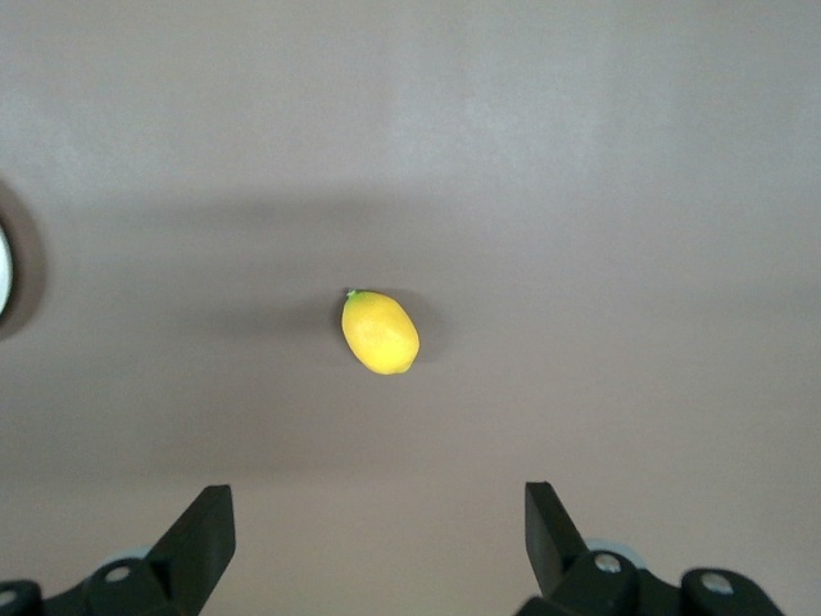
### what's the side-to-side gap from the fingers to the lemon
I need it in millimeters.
19 millimetres left

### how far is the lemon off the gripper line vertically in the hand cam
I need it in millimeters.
9 millimetres up

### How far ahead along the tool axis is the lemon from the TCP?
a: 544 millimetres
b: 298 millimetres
b

